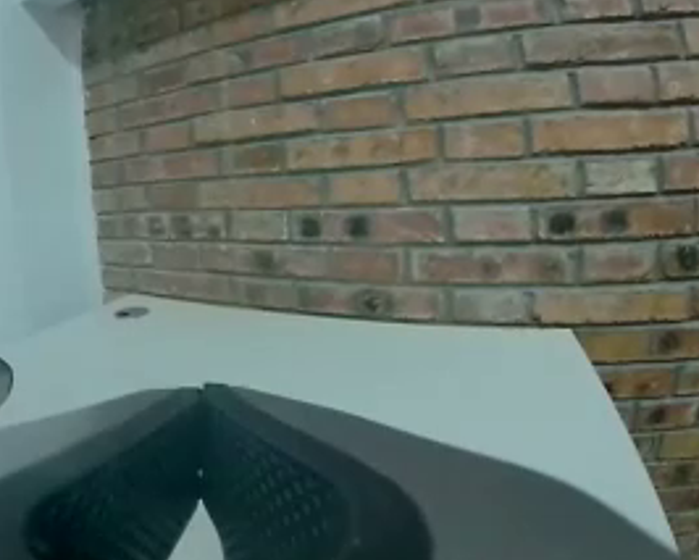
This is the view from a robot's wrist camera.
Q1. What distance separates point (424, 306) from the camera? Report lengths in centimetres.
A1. 63.4 cm

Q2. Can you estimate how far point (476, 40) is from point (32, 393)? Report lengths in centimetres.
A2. 75.6 cm

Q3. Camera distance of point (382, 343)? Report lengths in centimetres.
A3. 58.3 cm

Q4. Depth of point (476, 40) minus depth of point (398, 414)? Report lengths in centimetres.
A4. 10.1 cm

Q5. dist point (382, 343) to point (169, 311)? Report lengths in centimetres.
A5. 38.6 cm

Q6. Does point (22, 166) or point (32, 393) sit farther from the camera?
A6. point (22, 166)

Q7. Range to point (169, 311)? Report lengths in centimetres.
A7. 68.7 cm

